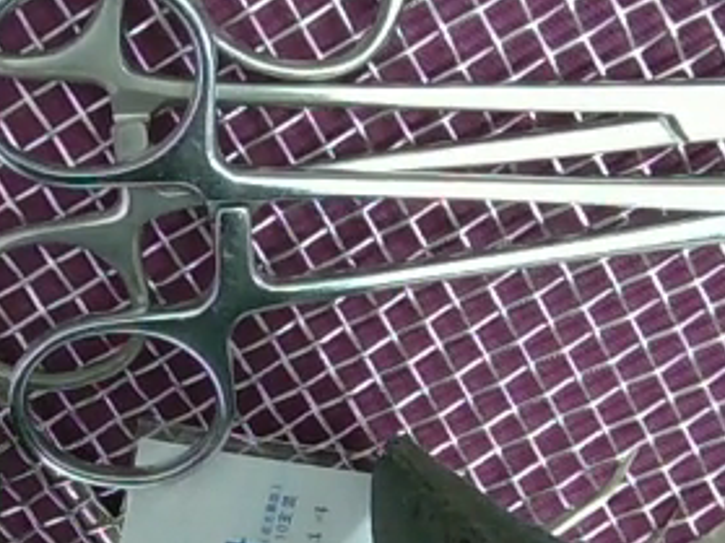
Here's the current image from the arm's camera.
<question>Depth to the spot at (133, 154), please. (Unit: centimeters) Tell me briefly.</question>
<answer>13.0 cm.</answer>
<question>Say how far the spot at (149, 435) is from the spot at (487, 240). (Unit: centimeters) Tell me briefly.</question>
<answer>Looks like 5.5 cm.</answer>
<question>Is the spot at (214, 411) less than 30 cm from the camera? True or false?</question>
<answer>true</answer>
<question>How far from the camera would you say the spot at (367, 370) is? (Unit: centimeters) Tell me briefly.</question>
<answer>14.8 cm, roughly.</answer>
<question>If you stretched a string from the spot at (367, 370) straight to the spot at (214, 411), how long would it be? (Unit: centimeters) Tell me briefly.</question>
<answer>2.3 cm or so.</answer>
<question>How far do you reckon the spot at (133, 154) is from the spot at (268, 341)? (Unit: centimeters) Tell me briefly.</question>
<answer>3.3 cm or so.</answer>
<question>How far is the spot at (268, 341) from where the picture was taken? (Unit: centimeters) Tell me briefly.</question>
<answer>About 14.5 cm.</answer>
